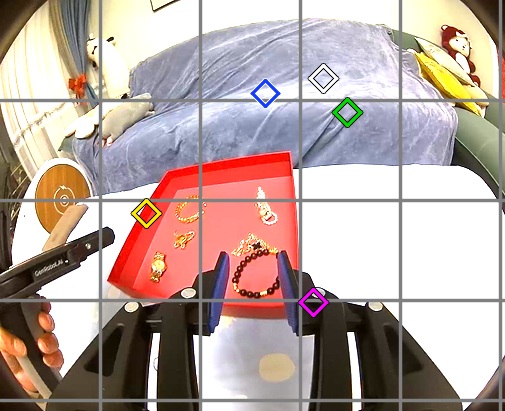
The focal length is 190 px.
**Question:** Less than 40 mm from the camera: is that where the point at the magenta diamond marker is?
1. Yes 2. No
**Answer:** 2

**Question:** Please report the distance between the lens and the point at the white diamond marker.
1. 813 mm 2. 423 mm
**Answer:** 1

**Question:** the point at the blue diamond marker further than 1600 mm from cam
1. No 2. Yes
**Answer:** 1

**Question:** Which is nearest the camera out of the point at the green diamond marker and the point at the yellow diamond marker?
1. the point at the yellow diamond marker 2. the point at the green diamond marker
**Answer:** 1

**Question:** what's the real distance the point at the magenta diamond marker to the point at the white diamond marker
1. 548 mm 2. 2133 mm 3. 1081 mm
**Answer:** 3

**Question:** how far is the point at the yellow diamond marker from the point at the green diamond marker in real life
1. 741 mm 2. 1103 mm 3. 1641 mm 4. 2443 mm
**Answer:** 1

